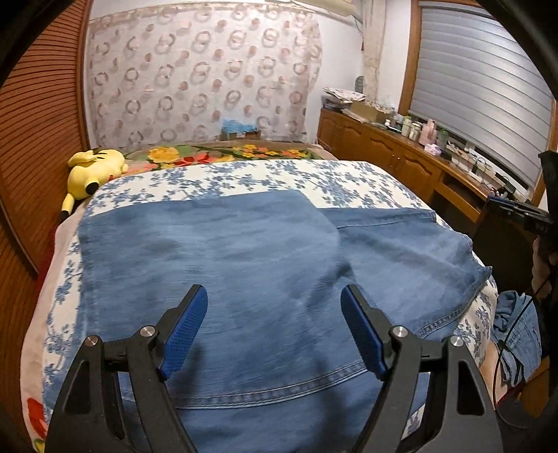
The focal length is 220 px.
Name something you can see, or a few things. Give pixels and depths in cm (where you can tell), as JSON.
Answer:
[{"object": "pants", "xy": [216, 251], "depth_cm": 18.7}, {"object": "shuttered window", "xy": [481, 90]}, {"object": "yellow plush", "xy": [93, 171], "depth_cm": 61.5}, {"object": "stitched hem", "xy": [453, 314]}, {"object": "blue-and-white sheet", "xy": [243, 178], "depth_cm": 36.3}]

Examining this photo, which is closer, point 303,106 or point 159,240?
point 159,240

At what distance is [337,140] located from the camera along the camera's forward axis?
6.132 feet

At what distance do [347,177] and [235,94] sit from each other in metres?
1.741

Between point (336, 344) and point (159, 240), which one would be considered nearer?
point (336, 344)

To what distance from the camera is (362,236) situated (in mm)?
250

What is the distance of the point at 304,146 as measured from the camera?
1.468 meters

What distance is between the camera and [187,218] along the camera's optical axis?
200mm

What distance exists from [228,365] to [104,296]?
0.123 metres

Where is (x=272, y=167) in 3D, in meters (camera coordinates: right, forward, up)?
(-0.001, 0.409, 0.130)

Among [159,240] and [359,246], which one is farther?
[359,246]

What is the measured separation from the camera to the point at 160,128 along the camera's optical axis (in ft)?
5.185

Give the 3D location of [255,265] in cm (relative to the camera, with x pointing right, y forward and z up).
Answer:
(-1.5, 18.4, -2.7)

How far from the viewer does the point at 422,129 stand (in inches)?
49.40

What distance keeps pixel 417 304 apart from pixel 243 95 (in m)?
2.041

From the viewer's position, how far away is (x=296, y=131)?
202.8 cm

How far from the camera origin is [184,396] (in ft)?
0.321

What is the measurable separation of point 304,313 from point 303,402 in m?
0.069
